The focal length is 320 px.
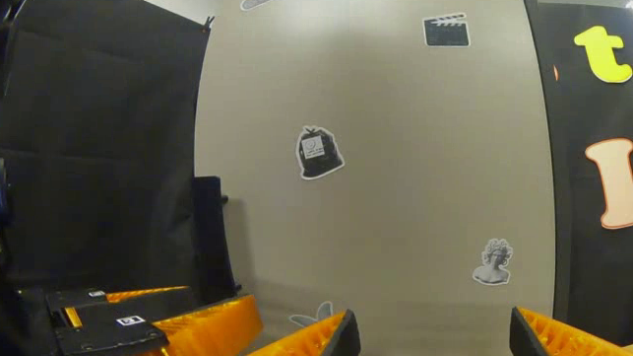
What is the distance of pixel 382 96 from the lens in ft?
0.747

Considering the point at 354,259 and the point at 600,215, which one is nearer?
the point at 354,259

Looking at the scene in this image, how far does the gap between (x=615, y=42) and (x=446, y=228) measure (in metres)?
1.180

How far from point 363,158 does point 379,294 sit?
0.118 meters

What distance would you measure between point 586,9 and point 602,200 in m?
0.905

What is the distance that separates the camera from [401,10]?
0.227 meters

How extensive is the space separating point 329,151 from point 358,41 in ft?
0.344

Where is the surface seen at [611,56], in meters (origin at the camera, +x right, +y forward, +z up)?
(0.961, 0.635, 0.503)

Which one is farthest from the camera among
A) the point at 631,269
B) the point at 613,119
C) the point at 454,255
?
the point at 613,119

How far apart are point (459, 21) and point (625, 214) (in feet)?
2.703

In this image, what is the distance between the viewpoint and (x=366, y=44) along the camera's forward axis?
233 millimetres

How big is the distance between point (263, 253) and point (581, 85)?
106.3 centimetres

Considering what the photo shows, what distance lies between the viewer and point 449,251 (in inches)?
8.23

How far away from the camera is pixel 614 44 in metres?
0.629

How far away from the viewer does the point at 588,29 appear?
27.59 inches

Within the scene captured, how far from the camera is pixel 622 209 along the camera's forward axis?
1.774ft

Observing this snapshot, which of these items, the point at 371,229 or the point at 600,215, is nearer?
the point at 371,229

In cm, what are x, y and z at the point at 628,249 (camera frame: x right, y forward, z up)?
(80.5, 50.3, -24.1)

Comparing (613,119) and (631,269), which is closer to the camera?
(631,269)

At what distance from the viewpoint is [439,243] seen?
0.694 feet

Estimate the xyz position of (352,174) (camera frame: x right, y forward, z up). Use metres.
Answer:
(0.027, 0.231, 0.003)

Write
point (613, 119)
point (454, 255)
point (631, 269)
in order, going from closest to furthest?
point (454, 255) → point (631, 269) → point (613, 119)

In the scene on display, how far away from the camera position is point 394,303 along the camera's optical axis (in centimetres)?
21.8
